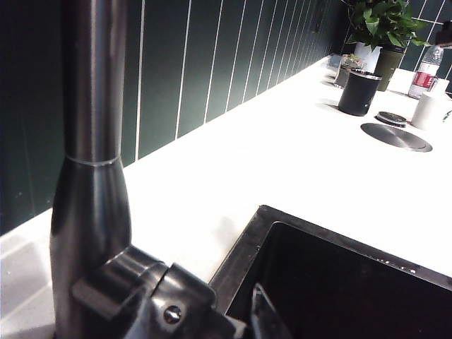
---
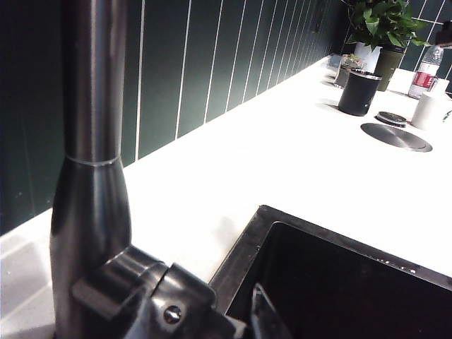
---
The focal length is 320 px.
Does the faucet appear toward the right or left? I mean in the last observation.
Left
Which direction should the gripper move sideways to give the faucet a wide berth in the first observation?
Right
